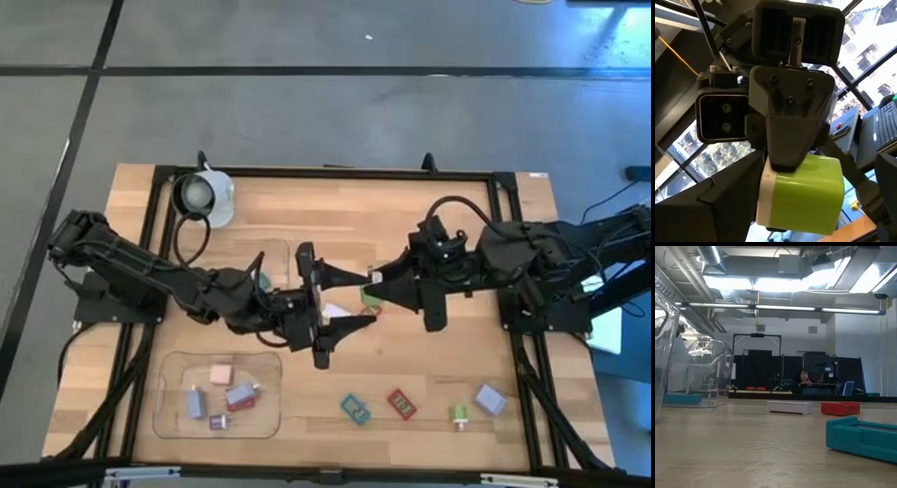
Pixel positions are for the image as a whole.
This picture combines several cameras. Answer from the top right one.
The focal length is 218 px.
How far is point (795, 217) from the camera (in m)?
0.099
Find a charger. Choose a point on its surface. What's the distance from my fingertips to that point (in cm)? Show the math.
Where the fingertips would meet: pixel (819, 161), depth ≈ 11.0 cm
Charger: pixel (800, 192), depth ≈ 9.6 cm
Forward = object depth - fingertip depth = 9.6 - 11.0 = -1.4 cm
Right of the fingertips ≈ -0.9 cm
Down from the fingertips ≈ 1.1 cm
Distance = √(forward² + right² + down²) = √((-1.4)² + (-0.9)² + 1.1²) = 2.0 cm
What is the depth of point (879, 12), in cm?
281.3
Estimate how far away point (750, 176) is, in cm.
8.5
